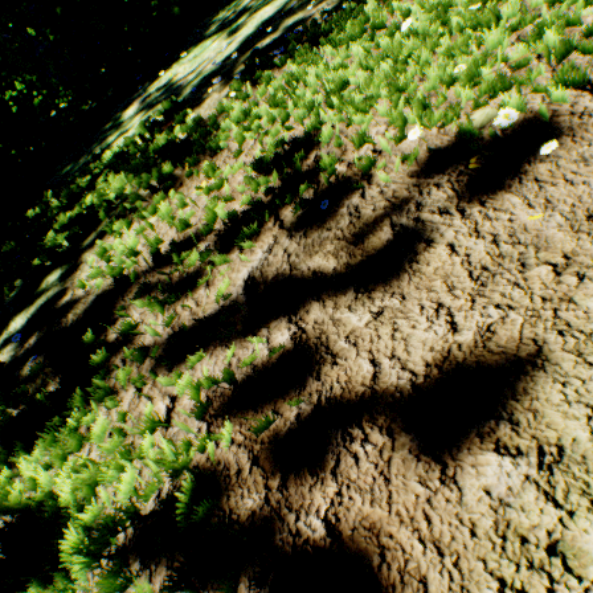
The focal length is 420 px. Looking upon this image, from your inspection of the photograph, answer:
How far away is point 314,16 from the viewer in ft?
12.8

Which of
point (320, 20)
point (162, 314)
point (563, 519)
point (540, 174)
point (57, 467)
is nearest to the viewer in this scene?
point (563, 519)

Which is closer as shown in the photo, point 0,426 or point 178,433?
point 178,433

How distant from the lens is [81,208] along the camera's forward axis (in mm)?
4141

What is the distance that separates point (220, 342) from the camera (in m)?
2.01

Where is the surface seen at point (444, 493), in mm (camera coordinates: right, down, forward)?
(405, 540, 1113)

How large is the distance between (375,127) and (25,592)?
259 centimetres

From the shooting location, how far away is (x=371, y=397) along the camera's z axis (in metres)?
1.41

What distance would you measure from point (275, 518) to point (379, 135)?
1883 millimetres

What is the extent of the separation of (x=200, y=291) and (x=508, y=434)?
1695 millimetres

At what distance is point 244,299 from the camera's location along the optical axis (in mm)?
2106

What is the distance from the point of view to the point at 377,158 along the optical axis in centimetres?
217

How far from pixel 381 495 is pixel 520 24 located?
221 centimetres

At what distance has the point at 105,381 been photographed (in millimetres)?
2263

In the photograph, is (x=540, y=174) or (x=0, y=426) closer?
(x=540, y=174)

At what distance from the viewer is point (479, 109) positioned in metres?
1.93

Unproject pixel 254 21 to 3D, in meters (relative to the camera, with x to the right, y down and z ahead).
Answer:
(-0.46, -3.07, 4.98)

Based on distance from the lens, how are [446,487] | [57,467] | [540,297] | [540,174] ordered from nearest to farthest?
[446,487] < [540,297] < [540,174] < [57,467]

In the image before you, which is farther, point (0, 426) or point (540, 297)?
point (0, 426)

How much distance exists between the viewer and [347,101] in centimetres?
262

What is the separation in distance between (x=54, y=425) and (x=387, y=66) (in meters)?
2.60

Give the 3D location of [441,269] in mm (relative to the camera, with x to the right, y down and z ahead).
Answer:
(544, -97, 1572)

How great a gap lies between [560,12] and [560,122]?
2.30ft
